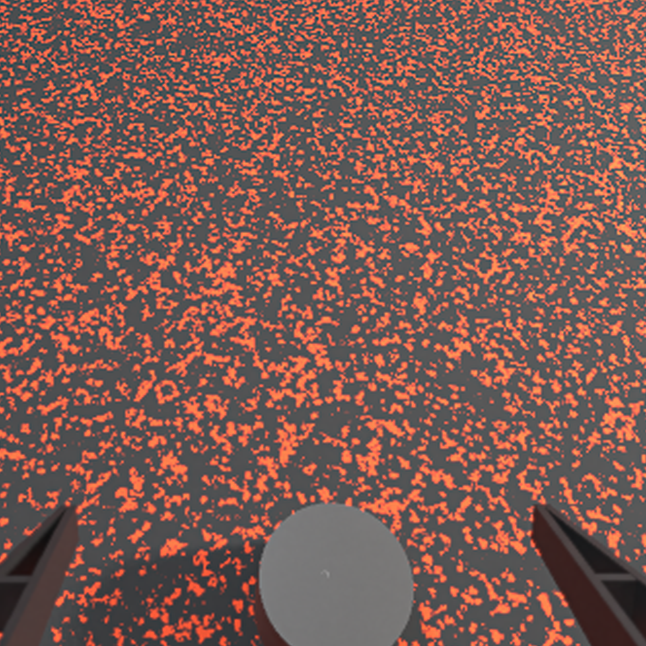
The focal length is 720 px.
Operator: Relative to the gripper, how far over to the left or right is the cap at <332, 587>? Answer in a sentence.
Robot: That's 0.010 meters to the right.
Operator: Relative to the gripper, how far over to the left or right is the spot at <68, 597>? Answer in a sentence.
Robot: That's 0.069 meters to the left.
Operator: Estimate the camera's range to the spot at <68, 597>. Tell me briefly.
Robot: 0.223 meters or so.
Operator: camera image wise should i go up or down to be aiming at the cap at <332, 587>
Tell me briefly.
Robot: Down, in the image.
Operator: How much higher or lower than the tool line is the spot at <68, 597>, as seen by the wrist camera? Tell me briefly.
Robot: Just 0.059 meters down.
